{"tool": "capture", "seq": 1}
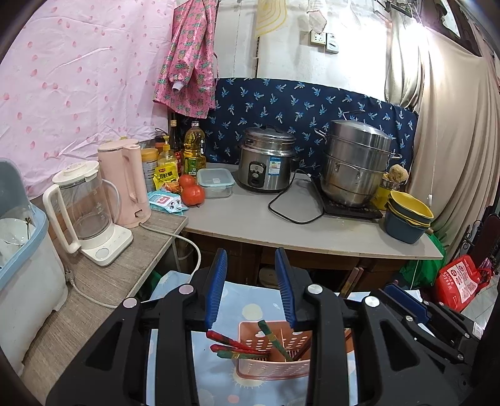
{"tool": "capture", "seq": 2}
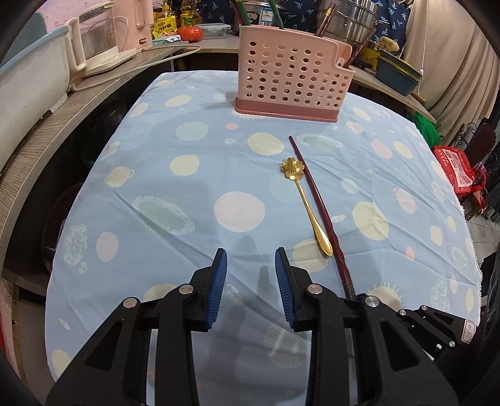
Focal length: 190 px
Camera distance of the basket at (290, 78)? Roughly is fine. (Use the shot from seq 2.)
0.23 meters from the camera.
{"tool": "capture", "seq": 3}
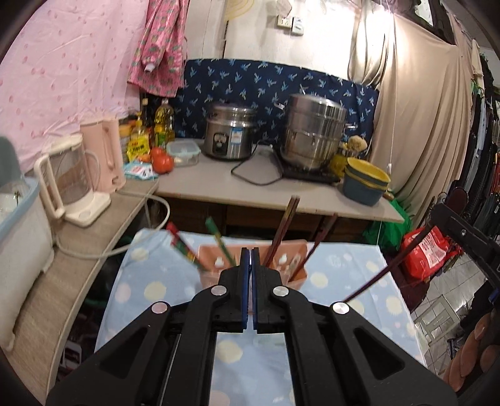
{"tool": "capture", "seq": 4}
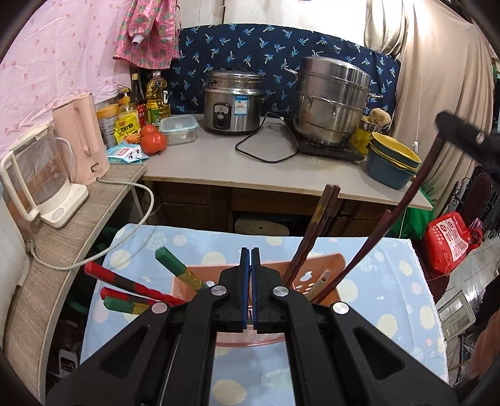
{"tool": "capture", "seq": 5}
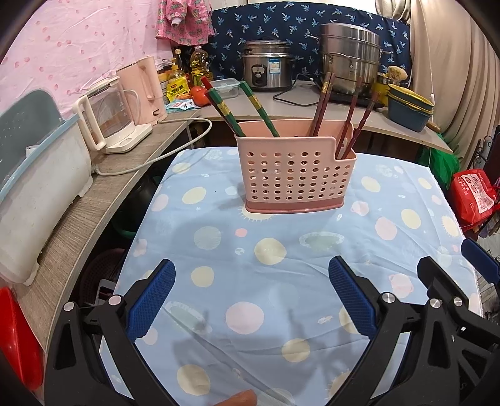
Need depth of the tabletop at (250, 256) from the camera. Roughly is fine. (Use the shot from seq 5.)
Roughly 0.28 meters from the viewpoint.
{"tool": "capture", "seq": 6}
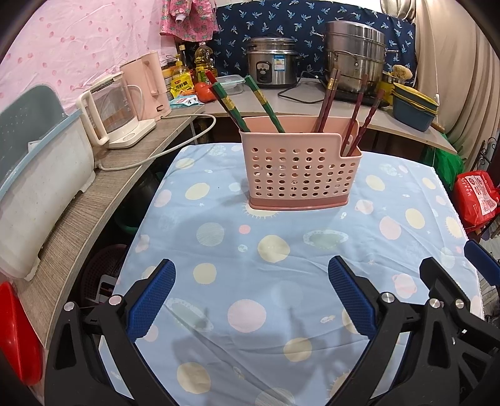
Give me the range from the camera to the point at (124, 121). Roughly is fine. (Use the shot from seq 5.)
Depth: 0.44 meters.
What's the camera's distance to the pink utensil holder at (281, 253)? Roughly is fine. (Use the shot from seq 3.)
It's about 0.34 meters away.
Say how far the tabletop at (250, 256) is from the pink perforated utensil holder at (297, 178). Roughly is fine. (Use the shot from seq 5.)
Around 0.14 meters.
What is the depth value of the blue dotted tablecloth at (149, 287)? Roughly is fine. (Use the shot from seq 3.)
I'd estimate 0.35 meters.
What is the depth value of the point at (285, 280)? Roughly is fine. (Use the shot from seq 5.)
Around 0.25 meters.
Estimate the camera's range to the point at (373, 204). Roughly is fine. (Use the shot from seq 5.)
0.32 meters, roughly.
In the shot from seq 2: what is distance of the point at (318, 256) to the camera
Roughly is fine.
Maybe 0.17 meters.
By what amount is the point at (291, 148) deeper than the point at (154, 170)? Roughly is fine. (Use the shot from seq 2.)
0.04 meters.
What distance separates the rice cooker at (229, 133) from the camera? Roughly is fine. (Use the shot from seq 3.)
Its depth is about 0.80 meters.
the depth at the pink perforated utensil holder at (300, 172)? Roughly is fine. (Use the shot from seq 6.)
Close to 0.27 meters.
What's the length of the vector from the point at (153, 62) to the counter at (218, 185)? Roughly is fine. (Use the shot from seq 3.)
approx 0.70 meters
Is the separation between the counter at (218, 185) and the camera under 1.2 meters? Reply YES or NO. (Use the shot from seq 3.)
YES.
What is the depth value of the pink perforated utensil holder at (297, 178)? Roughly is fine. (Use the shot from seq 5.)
About 0.28 meters from the camera.
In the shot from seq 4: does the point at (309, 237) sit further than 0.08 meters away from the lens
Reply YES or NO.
YES.
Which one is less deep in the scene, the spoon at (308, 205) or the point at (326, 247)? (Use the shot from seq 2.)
The point at (326, 247) is the nearer one.
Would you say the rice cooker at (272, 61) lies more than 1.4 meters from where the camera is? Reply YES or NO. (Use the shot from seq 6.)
NO.
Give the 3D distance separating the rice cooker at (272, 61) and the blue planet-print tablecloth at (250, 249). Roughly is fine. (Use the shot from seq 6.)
~0.79 meters
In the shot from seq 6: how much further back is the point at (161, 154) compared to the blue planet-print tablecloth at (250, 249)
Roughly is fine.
Roughly 0.09 meters.
